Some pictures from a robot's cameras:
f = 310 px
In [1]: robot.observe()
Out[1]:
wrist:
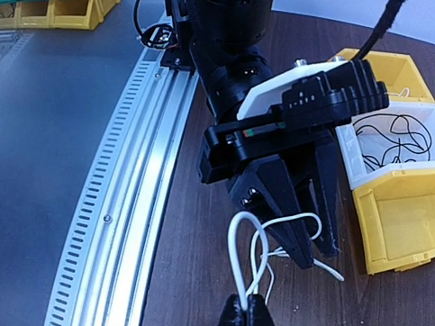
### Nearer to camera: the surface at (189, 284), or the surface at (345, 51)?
The surface at (189, 284) is in front.

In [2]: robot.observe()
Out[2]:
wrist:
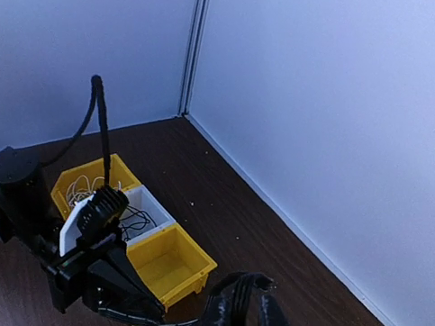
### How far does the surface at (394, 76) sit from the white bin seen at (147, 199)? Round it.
The distance is about 54 centimetres.

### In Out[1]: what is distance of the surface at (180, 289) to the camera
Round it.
36 centimetres or so.

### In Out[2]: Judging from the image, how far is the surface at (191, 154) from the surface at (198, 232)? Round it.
28 centimetres

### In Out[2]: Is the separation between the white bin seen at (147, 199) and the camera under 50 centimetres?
no

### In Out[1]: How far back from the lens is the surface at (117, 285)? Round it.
It's about 36 centimetres away.

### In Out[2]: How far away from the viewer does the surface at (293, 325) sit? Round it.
Its depth is about 53 centimetres.

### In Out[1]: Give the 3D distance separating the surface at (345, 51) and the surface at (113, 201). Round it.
I get 44 centimetres.

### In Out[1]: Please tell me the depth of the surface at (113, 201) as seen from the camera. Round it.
Its depth is about 41 centimetres.

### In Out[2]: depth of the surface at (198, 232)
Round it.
Roughly 67 centimetres.

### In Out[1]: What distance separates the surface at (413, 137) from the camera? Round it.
Maybe 45 centimetres.

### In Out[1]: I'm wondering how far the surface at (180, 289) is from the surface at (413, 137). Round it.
Approximately 45 centimetres.

